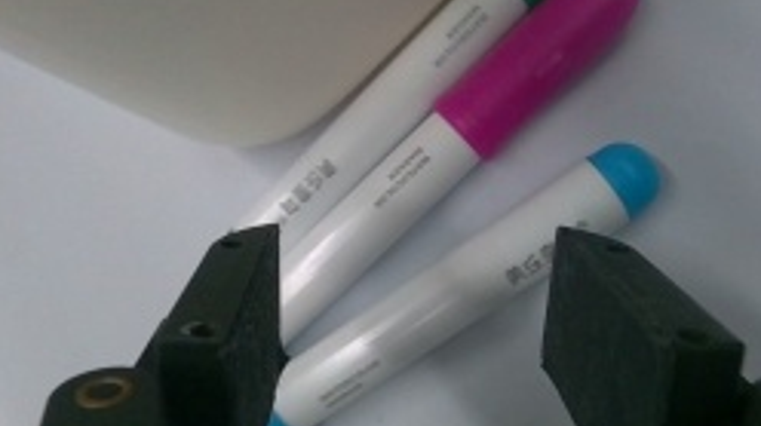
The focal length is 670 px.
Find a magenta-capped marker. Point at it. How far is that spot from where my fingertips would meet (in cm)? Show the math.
Where the fingertips would meet: pixel (401, 265), depth ≈ 11.2 cm
Magenta-capped marker: pixel (569, 32), depth ≈ 13.5 cm
Ahead = object depth - fingertip depth = 13.5 - 11.2 = 2.3 cm
Right of the fingertips ≈ 3.6 cm
Down from the fingertips ≈ -4.6 cm
Distance = sqrt(ahead^2 + right^2 + down^2) = sqrt(2.3^2 + 3.6^2 + (-4.6)^2) = 6.3 cm
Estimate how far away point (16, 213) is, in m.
0.199
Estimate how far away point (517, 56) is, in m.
0.137
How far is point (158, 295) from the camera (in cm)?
17.5
